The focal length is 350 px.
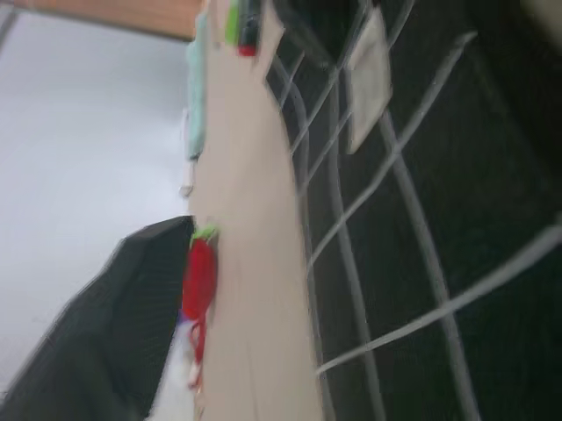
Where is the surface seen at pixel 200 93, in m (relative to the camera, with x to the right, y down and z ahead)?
(-0.140, -0.210, 0.611)

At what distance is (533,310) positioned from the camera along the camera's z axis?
6.1 cm

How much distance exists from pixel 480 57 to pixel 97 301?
3.60 inches

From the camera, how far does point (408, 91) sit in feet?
0.31

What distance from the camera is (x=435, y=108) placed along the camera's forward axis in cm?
8.4

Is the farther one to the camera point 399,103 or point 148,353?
point 399,103

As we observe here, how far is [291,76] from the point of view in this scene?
197 millimetres

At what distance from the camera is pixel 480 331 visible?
0.233 ft

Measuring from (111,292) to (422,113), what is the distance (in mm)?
84

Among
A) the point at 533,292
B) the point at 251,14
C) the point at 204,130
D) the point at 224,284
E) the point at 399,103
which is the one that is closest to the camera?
the point at 533,292

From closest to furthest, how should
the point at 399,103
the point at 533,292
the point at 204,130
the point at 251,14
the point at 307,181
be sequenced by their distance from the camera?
the point at 533,292 < the point at 399,103 < the point at 307,181 < the point at 251,14 < the point at 204,130

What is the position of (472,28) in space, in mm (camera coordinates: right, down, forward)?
(42, -40, 74)

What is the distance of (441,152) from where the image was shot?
0.08 meters

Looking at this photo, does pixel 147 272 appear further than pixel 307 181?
No

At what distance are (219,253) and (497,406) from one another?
1.195ft

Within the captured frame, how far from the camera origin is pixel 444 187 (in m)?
0.08

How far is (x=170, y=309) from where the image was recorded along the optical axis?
3.18 inches

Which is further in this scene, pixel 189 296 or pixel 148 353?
pixel 189 296

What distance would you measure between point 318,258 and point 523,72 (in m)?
0.10

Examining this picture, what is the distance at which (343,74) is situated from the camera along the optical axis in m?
0.14

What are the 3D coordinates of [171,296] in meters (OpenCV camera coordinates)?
(-0.026, 0.020, 0.082)

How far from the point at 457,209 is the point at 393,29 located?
0.201ft
